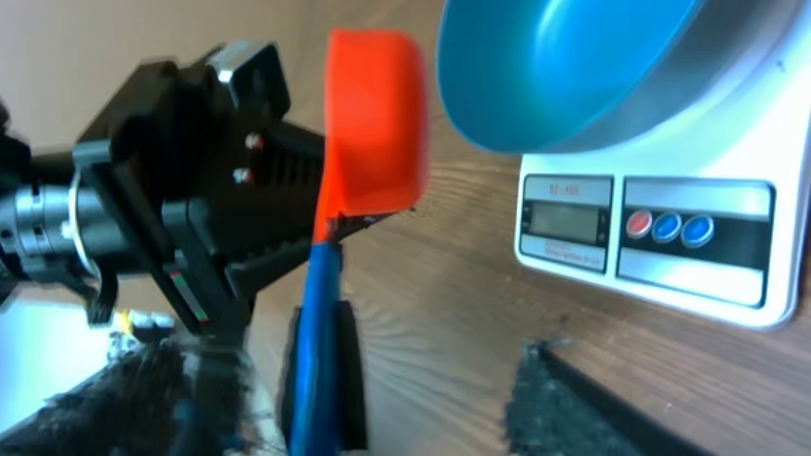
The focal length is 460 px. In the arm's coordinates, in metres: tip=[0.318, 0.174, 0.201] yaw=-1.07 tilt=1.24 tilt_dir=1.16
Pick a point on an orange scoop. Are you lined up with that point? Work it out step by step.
Orange scoop: pixel (377, 151)
Where the gripper would land if it went straight down: (805, 388)
Error right in the picture ≈ -0.011 m
Error up in the picture ≈ 0.059 m
Picture right, in the arm's axes = (cos(yaw), sin(yaw)) = (cos(-1.07), sin(-1.07)) = (0.480, -0.877)
Picture up, in the arm's axes = (-sin(yaw), cos(yaw)) = (0.877, 0.480)
Move = error right × picture right + error up × picture up = -0.011 × (0.480, -0.877) + 0.059 × (0.877, 0.480) = (0.046, 0.038) m
Target = tip + move = (0.318, 0.174) + (0.046, 0.038) = (0.364, 0.212) m
Distance to move = √(0.046² + 0.038²) = 0.060 m
Lined up (within 0.02 m)? 0.060 ≥ 0.02, so no
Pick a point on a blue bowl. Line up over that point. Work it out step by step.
Blue bowl: pixel (570, 14)
Where the gripper would land if it went straight down: (805, 388)
Error right in the picture ≈ -0.034 m
Error up in the picture ≈ 0.210 m
Picture right, in the arm's axes = (cos(yaw), sin(yaw)) = (cos(-1.07), sin(-1.07)) = (0.480, -0.877)
Picture up, in the arm's axes = (-sin(yaw), cos(yaw)) = (0.877, 0.480)
Move = error right × picture right + error up × picture up = -0.034 × (0.480, -0.877) + 0.210 × (0.877, 0.480) = (0.168, 0.131) m
Target = tip + move = (0.318, 0.174) + (0.168, 0.131) = (0.486, 0.305) m
Distance to move = √(0.168² + 0.131²) = 0.213 m
Already lined up (within 0.02 m)? 0.213 ≥ 0.02, so no
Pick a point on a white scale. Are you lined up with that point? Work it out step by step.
White scale: pixel (661, 216)
Where the gripper would land if it went straight down: (805, 388)
Error right in the picture ≈ -0.027 m
Error up in the picture ≈ 0.081 m
Picture right, in the arm's axes = (cos(yaw), sin(yaw)) = (cos(-1.07), sin(-1.07)) = (0.480, -0.877)
Picture up, in the arm's axes = (-sin(yaw), cos(yaw)) = (0.877, 0.480)
Move = error right × picture right + error up × picture up = -0.027 × (0.480, -0.877) + 0.081 × (0.877, 0.480) = (0.058, 0.063) m
Target = tip + move = (0.318, 0.174) + (0.058, 0.063) = (0.376, 0.237) m
Distance to move = √(0.058² + 0.063²) = 0.086 m
Lined up (within 0.02 m)? 0.086 ≥ 0.02, so no
